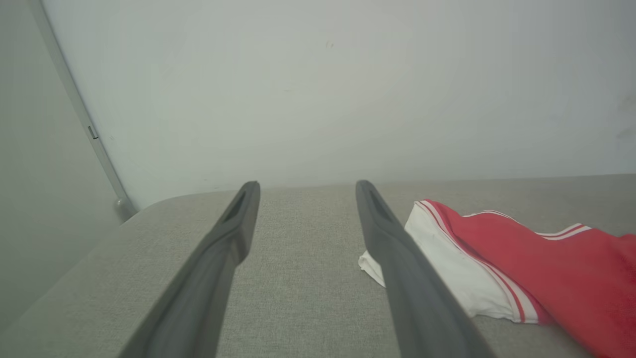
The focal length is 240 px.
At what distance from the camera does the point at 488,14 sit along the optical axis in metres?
0.492

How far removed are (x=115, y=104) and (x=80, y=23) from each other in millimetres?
196

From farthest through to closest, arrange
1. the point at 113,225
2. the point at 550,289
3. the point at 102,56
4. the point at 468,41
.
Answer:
the point at 113,225
the point at 102,56
the point at 468,41
the point at 550,289

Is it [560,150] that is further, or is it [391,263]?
[560,150]

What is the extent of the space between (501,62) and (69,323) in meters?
0.847

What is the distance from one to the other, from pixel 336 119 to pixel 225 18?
1.101ft

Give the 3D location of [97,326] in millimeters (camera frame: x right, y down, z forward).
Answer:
(-227, 162, 237)

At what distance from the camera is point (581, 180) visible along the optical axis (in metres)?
0.420

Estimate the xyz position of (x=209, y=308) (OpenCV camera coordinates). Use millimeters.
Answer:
(-27, 35, 61)

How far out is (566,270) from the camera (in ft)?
0.711

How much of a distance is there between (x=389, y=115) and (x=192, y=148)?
0.538 meters

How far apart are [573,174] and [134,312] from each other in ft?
3.232

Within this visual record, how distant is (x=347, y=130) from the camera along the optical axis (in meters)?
0.619

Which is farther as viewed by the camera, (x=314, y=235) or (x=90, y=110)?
(x=90, y=110)

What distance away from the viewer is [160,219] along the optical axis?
417 mm

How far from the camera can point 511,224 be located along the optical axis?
0.276 m

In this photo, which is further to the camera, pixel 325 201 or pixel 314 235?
pixel 325 201

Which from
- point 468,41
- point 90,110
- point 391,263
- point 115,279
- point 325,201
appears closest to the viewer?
point 391,263

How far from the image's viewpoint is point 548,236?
11.29 inches

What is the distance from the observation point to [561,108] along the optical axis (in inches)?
22.07

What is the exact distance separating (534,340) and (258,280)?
10.28 inches

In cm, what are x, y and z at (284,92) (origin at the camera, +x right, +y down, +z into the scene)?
(-7.6, -19.1, 58.9)

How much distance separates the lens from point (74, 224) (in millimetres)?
600
